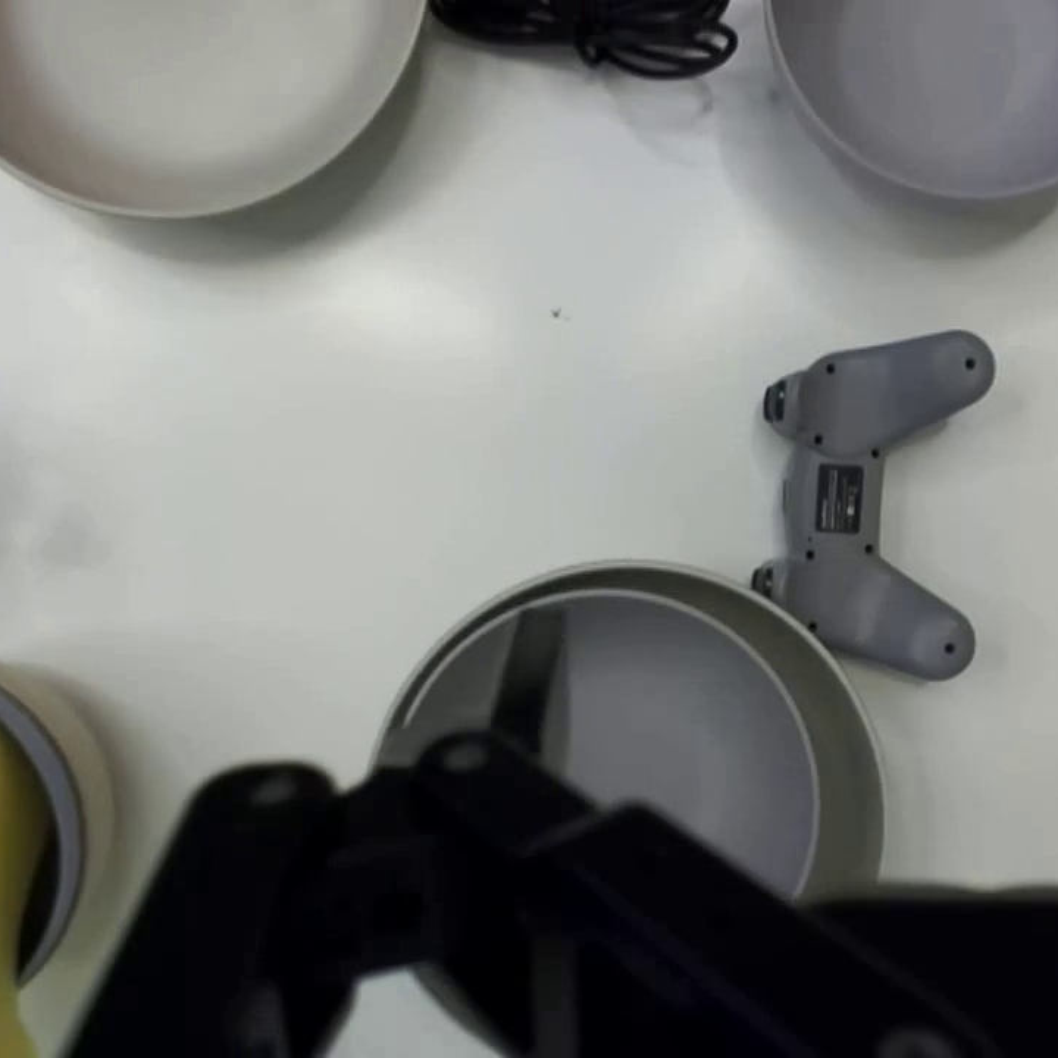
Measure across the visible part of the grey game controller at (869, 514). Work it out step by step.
Physical size ≈ 13.3 cm
Edge pixels: (859, 655), (881, 346)
Size in the image = √((881 - 859)² + (655 - 346)²) = 310 px
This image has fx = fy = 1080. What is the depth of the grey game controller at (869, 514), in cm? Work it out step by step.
Distance from the camera = focal length · physical size / size in the image = 1080 · 13.3 / 310 = 46.3 cm
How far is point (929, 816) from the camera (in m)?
0.502
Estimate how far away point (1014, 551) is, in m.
0.501
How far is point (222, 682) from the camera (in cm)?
48.9
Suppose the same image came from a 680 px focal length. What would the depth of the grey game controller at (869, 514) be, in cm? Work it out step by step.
Distance from the camera = focal length · physical size / size in the image = 680 · 13.3 / 310 = 29.2 cm
